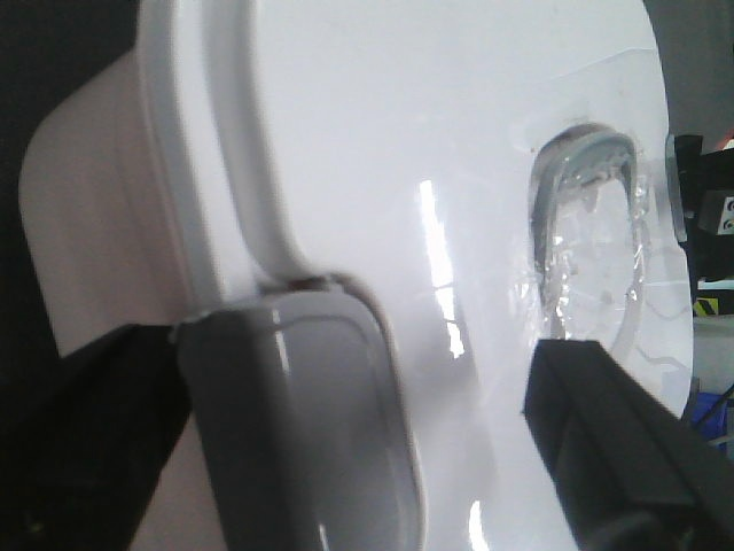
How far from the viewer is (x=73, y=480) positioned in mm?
70

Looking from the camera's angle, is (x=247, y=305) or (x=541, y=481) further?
(x=541, y=481)

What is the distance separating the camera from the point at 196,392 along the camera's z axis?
0.296 ft

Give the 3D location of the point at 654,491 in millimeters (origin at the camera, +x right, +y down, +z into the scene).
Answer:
(37, 30, 70)

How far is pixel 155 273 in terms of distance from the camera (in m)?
0.105

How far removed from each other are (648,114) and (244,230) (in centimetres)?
25.9

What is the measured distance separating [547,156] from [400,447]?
115 mm

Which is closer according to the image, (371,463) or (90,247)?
(371,463)

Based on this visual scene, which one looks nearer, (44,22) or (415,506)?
(415,506)

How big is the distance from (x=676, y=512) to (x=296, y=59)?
0.288ft

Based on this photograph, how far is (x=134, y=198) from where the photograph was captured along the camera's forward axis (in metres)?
0.113

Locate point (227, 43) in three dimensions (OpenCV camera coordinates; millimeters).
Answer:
(-21, -34, 93)

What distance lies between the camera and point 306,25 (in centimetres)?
10.3

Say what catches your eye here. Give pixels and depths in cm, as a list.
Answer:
- white bin [379,172]: 11.6 cm
- grey clasp [299,436]: 9.1 cm

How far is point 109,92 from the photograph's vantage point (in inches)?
4.32

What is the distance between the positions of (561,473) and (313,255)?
0.055 m

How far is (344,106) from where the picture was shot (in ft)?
0.358

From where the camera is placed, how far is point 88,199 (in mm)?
123
